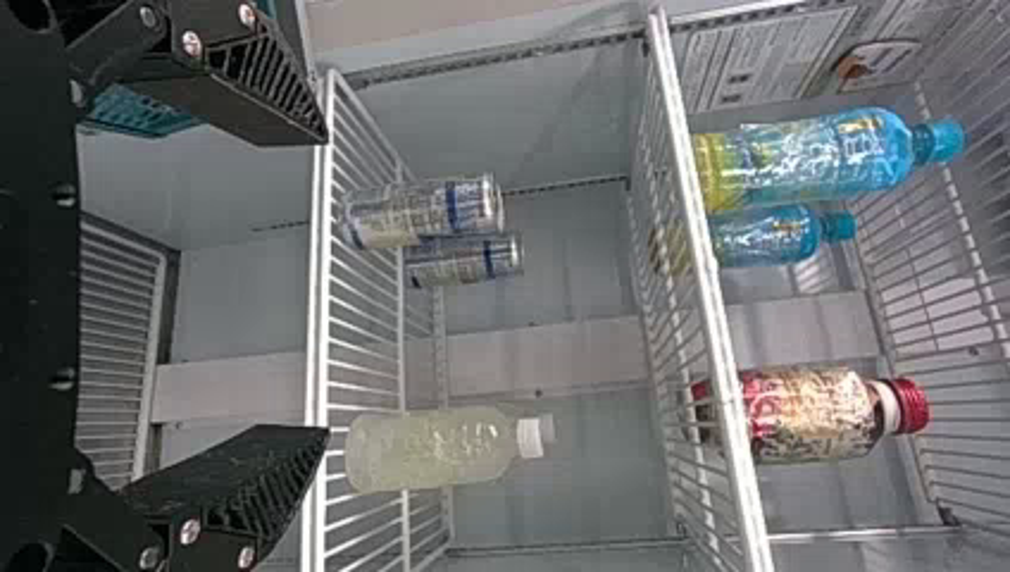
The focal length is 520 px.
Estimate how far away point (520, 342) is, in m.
0.700
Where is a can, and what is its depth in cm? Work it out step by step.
Position in the image: (453, 260)
Opposite edges: (405, 265), (521, 256)
Size in the image = √((521 − 405)² + (265 − 256)²) = 116 px
True size ≈ 12.9 cm
Distance from the camera = focal length × true size / size in the image = 520 × 12.9 / 116 = 57.8 cm
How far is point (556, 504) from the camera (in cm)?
65.3
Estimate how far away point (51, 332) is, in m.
0.075
